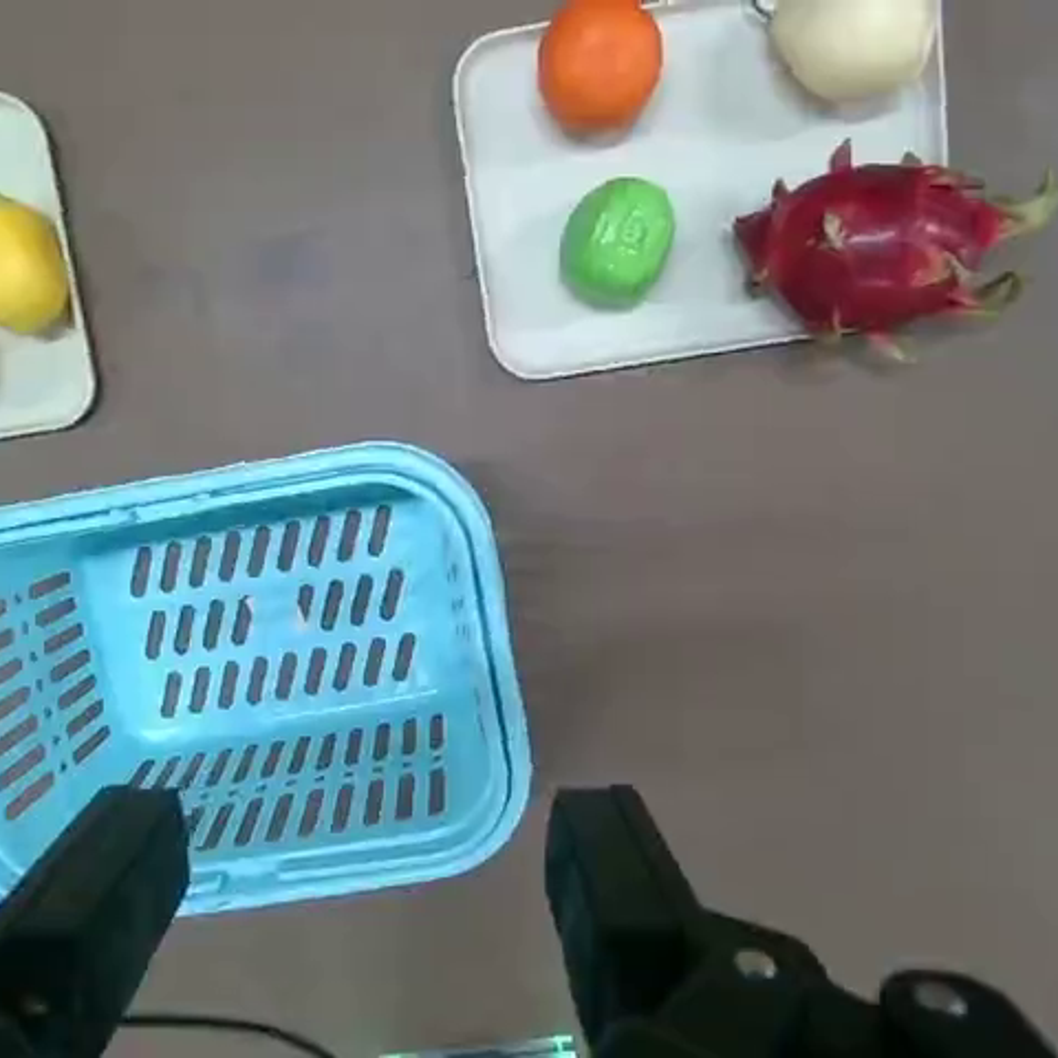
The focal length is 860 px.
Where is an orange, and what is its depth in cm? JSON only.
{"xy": [600, 62], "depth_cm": 47.9}
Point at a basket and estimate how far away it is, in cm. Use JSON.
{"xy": [223, 660], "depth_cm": 62.2}
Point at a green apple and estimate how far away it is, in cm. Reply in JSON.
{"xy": [618, 236], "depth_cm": 49.7}
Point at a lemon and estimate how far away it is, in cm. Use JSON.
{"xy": [12, 258], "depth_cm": 52.0}
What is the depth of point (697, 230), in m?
0.559
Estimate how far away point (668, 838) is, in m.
0.638
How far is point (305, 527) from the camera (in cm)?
60.3
